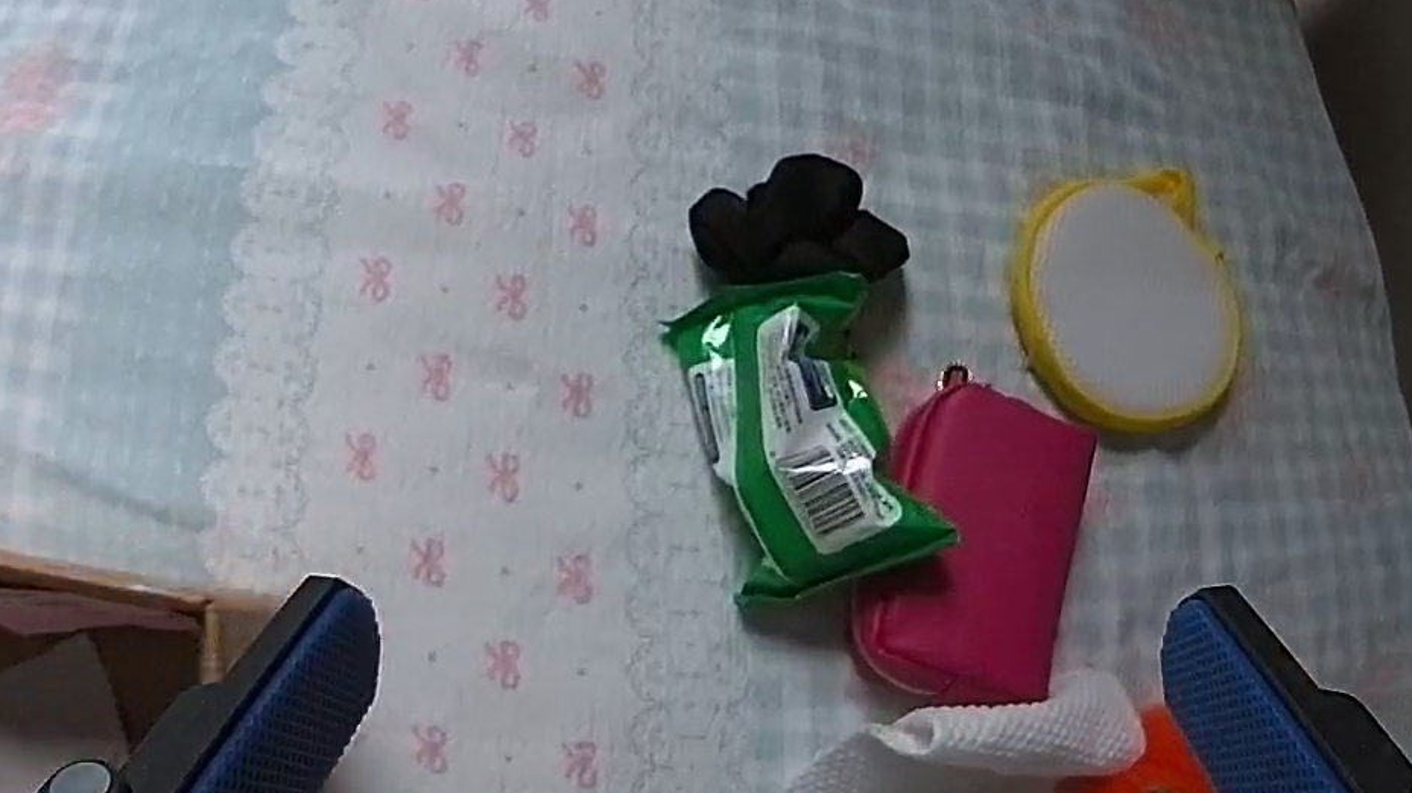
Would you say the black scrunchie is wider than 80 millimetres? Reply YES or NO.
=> NO
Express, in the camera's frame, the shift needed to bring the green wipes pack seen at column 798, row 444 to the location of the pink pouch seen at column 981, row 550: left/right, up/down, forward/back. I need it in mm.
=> 59 to the right, then 37 down, then 14 forward
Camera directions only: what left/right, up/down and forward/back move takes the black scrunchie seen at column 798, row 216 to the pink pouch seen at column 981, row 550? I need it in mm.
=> 58 to the right, then 108 down, then 21 back
